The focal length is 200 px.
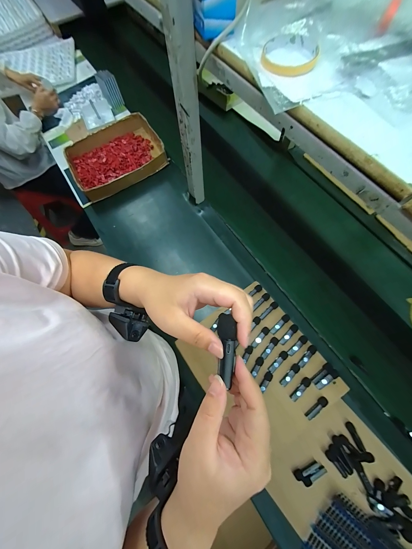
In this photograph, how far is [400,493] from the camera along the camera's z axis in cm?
47.1

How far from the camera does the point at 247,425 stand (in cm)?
16.1

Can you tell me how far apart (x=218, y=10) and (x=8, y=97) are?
4.652 feet

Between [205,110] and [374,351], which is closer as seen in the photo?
[374,351]

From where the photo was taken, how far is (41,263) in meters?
0.253

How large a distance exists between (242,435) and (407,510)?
0.666 meters

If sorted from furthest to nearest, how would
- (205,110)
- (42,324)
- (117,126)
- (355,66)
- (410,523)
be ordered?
(205,110) → (117,126) → (410,523) → (355,66) → (42,324)

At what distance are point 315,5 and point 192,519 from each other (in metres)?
0.702

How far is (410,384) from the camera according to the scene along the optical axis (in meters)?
0.541

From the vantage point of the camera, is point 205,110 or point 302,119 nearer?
point 302,119

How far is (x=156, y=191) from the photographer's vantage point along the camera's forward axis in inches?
31.95

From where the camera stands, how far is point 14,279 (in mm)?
205

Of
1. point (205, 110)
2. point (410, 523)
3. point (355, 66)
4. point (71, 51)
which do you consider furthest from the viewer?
point (71, 51)

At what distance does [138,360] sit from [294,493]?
0.538 m

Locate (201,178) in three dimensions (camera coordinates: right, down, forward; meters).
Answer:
(-0.015, -0.307, 0.649)

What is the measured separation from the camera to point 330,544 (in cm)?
45.9

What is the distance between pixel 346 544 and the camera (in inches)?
17.86

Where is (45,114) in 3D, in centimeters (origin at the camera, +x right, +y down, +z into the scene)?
(-76.0, -75.5, 95.6)

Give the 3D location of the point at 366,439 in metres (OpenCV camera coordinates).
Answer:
(0.413, 0.423, 0.519)

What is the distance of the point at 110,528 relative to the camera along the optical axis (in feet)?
0.607

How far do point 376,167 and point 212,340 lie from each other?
0.275 m

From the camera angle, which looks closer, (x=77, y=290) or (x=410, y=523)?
(x=77, y=290)

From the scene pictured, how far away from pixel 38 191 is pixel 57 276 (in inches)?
49.91
